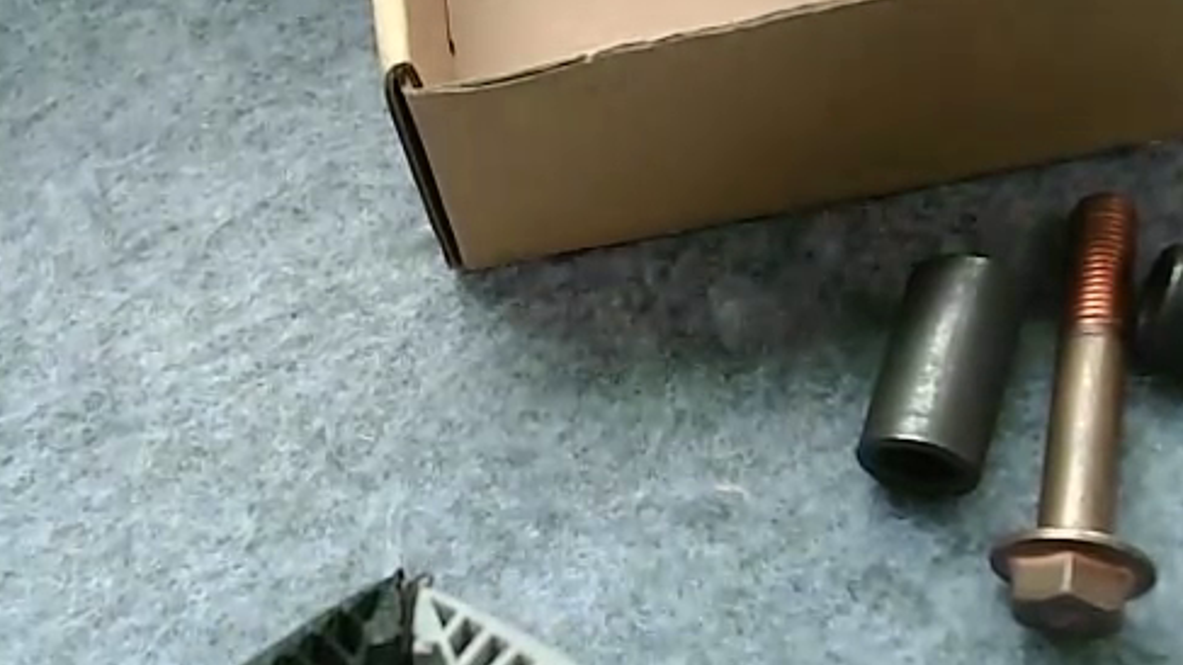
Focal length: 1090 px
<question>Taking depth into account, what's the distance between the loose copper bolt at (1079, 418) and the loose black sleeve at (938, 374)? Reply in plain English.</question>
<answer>Going straight from the loose copper bolt to the loose black sleeve covers 2.2 centimeters.</answer>
